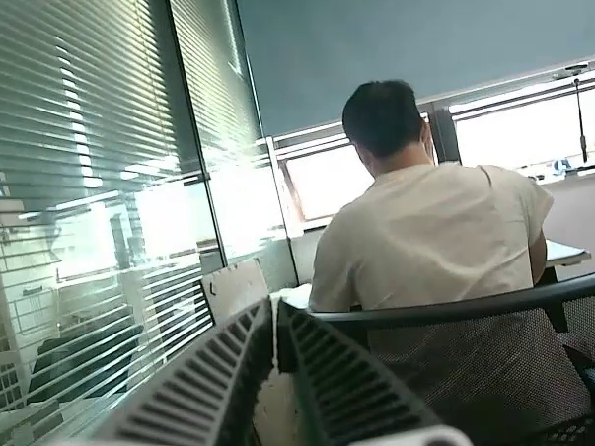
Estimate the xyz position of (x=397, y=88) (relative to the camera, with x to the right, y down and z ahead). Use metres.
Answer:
(0.206, -0.278, 0.921)

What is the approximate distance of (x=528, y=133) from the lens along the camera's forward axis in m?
2.704

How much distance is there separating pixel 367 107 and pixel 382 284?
0.369 metres

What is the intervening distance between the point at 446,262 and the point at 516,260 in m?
0.121

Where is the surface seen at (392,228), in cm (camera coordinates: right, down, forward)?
(17.1, 1.0, 80.5)

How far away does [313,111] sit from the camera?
2606 mm

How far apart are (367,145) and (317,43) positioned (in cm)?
183.4

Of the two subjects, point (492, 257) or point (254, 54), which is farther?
point (254, 54)

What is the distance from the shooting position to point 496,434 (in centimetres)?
69.1

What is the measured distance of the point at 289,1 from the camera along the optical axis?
2.573 m

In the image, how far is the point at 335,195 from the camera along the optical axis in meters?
2.994

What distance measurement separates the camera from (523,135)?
271.2cm

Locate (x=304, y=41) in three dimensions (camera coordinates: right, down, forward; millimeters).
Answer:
(40, -1044, 2575)

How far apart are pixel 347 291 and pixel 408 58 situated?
1959 mm

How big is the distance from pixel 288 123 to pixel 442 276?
203.2 cm

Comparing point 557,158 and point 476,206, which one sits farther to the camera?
point 557,158

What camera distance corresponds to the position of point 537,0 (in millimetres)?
2287

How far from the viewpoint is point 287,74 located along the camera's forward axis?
261.9cm

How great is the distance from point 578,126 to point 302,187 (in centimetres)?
171.1

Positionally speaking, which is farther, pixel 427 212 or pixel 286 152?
pixel 286 152

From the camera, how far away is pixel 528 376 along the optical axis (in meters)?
0.671
